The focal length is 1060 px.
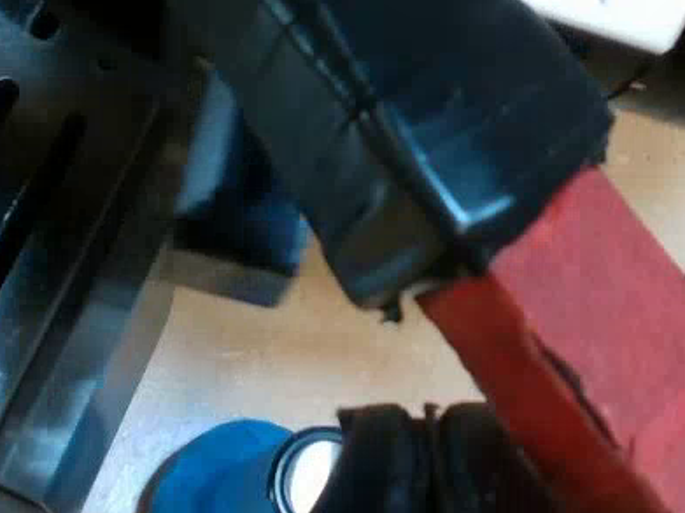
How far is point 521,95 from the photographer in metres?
0.11

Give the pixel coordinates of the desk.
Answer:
(244, 361)

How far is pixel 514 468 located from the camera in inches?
3.80

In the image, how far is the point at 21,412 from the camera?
0.21 meters

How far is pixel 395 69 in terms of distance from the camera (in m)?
0.11

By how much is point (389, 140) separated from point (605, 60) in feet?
0.25

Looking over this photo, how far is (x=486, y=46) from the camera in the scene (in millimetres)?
110

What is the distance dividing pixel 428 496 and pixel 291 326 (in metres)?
0.19

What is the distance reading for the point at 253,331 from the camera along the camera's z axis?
290 millimetres

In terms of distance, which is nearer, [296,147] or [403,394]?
[296,147]

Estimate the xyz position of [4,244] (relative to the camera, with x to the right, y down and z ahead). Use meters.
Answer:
(-0.069, -0.003, 0.222)

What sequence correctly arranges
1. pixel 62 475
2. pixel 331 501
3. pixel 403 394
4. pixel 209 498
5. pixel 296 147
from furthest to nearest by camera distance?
pixel 403 394, pixel 209 498, pixel 62 475, pixel 296 147, pixel 331 501

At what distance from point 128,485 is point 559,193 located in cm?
18.2

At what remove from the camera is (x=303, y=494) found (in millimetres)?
212

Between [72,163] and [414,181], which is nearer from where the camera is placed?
[414,181]

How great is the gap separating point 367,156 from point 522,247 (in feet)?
0.06

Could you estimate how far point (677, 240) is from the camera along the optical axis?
0.35 meters

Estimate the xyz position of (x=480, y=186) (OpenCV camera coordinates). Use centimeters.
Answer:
(1.4, -0.7, 10.4)
